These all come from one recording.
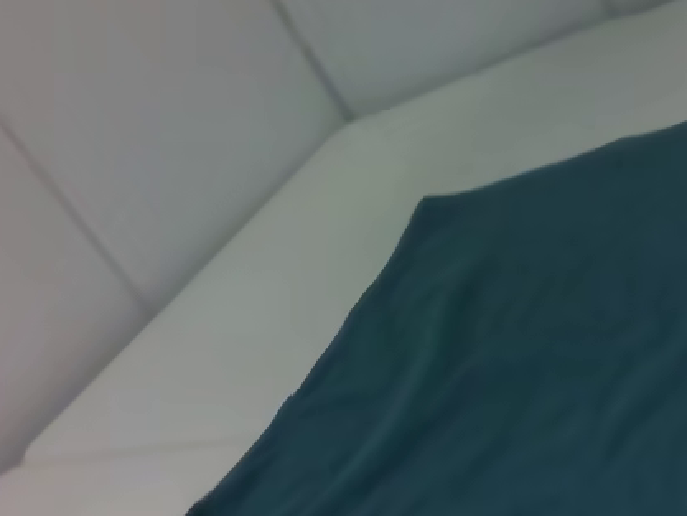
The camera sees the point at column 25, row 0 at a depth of 975 mm.
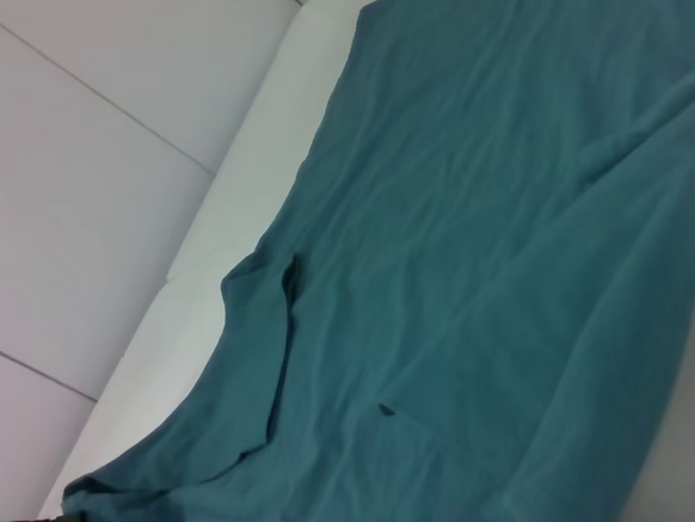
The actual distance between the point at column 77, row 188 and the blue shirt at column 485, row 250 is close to 772 mm.
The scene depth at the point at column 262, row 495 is 421 mm.
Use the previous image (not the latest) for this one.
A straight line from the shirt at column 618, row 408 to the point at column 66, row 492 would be 460 mm long.
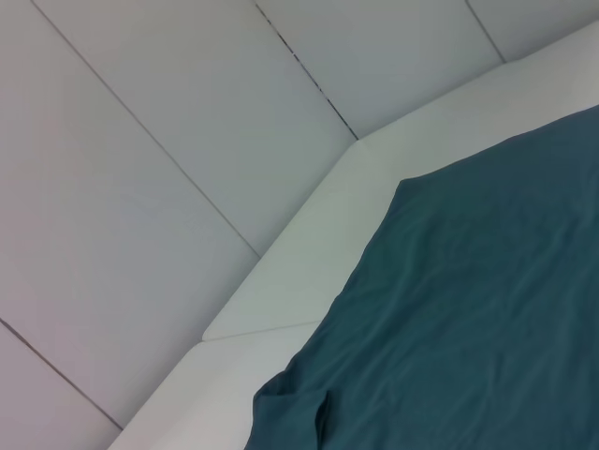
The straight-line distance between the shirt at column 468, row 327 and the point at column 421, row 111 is 694 mm.
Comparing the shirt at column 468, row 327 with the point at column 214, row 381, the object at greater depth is the point at column 214, row 381.
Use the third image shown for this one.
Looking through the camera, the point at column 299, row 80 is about 1210 mm away.
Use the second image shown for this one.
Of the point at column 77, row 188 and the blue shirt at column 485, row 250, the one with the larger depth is the point at column 77, row 188.
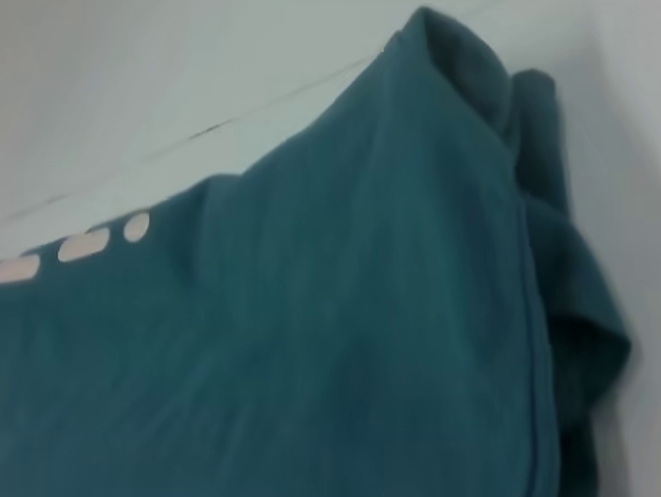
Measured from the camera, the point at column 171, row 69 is 537 mm away.
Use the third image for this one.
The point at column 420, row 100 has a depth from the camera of 1111 mm.
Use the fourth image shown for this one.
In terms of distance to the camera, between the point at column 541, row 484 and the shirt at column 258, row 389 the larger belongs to the shirt at column 258, row 389.
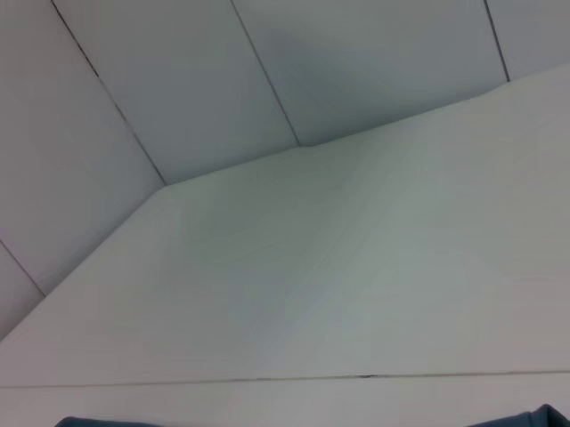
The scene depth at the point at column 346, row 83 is 932 mm.
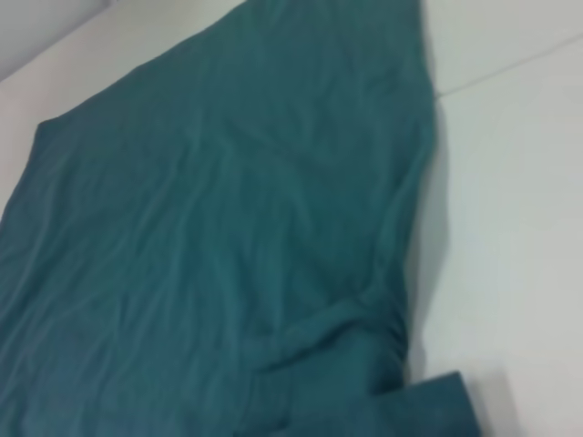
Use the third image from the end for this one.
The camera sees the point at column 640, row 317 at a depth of 275 mm.
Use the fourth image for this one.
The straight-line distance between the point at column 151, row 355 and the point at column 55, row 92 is 312 mm.
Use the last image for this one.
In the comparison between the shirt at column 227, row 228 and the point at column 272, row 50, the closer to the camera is the shirt at column 227, row 228.
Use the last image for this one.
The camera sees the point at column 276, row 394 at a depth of 278 mm.
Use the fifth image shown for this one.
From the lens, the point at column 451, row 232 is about 577 mm away.
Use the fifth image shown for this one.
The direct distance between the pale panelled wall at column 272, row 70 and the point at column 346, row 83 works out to 143 mm.
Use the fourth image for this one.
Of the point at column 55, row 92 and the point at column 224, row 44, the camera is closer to the point at column 224, row 44.
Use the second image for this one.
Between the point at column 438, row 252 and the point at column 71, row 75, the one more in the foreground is the point at column 438, row 252.
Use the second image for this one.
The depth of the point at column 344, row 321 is 463 mm.
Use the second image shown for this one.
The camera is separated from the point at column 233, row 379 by 548 mm.
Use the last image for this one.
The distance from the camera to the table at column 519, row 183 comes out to 285 mm.
